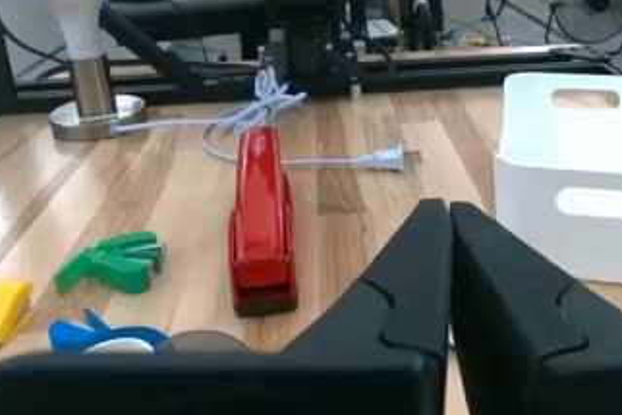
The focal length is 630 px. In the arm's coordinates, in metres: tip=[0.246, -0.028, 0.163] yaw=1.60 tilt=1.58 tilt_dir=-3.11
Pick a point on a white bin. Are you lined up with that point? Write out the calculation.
White bin: pixel (609, 172)
Spot straight below the gripper: below the picture
Error right in the picture ≈ 0.116 m
Error up in the picture ≈ 0.249 m
Picture right, in the arm's axes = (cos(yaw), sin(yaw)) = (cos(1.60), sin(1.60)) = (-0.029, 1.000)
Picture up, in the arm's axes = (-sin(yaw), cos(yaw)) = (-1.000, -0.029)
Move = error right × picture right + error up × picture up = 0.116 × (-0.029, 1.000) + 0.249 × (-1.000, -0.029) = (-0.252, 0.109) m
Target = tip + move = (0.246, -0.028) + (-0.252, 0.109) = (-0.006, 0.081) m
Distance to move = √((-0.252)² + 0.109²) = 0.275 m
Lined up (within 0.02 m)? 0.275 ≥ 0.02, so no
